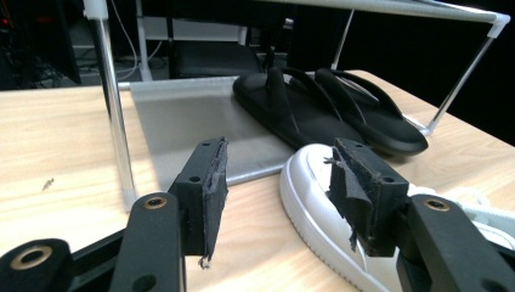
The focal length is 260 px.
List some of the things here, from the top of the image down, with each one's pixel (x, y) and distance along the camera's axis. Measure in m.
1. black chair: [188, 59]; 1.141 m
2. black flip-flop: [361, 102]; 0.441 m
3. black flip-flop: [299, 118]; 0.365 m
4. white shoe: [305, 178]; 0.242 m

